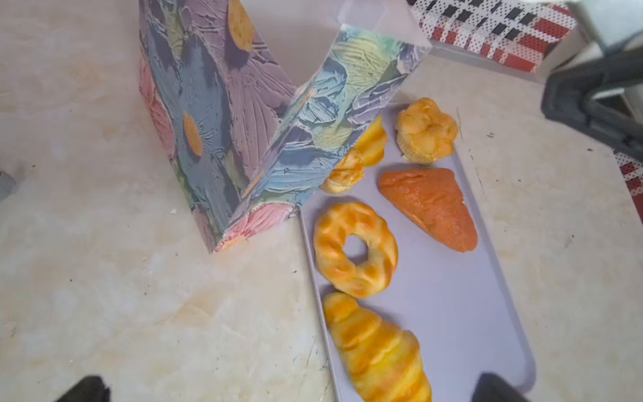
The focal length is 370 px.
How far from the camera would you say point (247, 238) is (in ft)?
1.362

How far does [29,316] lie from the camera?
31.1 centimetres

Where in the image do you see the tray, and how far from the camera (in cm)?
(463, 317), 48.5 cm

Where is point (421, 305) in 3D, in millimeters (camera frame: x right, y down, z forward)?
(118, 117, 469)

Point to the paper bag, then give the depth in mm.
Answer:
(211,98), 252 mm

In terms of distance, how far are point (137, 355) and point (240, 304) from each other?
0.339 feet

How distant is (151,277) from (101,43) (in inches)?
10.91

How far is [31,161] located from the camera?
353 millimetres

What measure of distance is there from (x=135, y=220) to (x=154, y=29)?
0.179 meters

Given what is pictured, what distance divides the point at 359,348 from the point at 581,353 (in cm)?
35.1

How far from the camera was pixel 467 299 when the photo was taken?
497 millimetres

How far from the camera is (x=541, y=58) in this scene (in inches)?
30.38

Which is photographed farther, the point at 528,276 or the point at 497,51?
the point at 497,51

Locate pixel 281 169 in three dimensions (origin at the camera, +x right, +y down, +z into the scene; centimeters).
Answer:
(-3.2, -2.4, 29.4)

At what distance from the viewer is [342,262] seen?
418mm

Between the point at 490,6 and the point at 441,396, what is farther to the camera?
the point at 490,6

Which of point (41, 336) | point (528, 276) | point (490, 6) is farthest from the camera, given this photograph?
point (490, 6)

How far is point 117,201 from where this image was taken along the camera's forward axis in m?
0.373

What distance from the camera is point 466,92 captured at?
2.153ft
